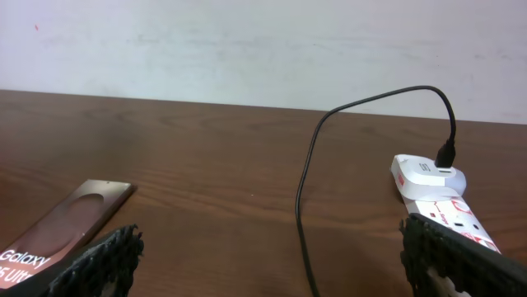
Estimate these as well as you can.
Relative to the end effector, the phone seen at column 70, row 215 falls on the left.
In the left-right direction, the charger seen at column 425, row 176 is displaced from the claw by 19 centimetres to the right.
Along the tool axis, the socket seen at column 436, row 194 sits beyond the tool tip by 19 centimetres.
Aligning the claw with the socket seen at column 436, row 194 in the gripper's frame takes 20 centimetres to the right and 10 centimetres down.
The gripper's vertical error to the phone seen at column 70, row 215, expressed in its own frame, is 14 centimetres down.
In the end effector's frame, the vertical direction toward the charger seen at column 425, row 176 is down.
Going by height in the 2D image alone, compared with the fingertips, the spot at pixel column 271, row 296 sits lower.
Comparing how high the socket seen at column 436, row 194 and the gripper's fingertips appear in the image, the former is higher.
